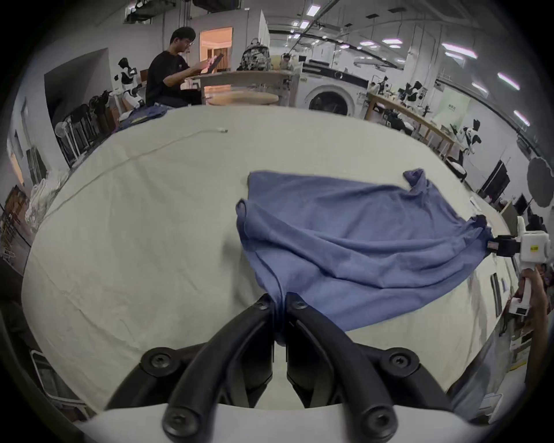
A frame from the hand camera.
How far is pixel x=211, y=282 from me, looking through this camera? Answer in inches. 7.6 inches
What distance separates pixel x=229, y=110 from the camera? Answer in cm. 60.9 centimeters
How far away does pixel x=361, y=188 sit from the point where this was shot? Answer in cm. 32.1 centimeters
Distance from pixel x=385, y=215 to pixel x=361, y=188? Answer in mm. 78 millimeters
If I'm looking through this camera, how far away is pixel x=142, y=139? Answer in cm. 40.7 centimeters
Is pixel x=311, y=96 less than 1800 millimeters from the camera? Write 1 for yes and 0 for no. 1
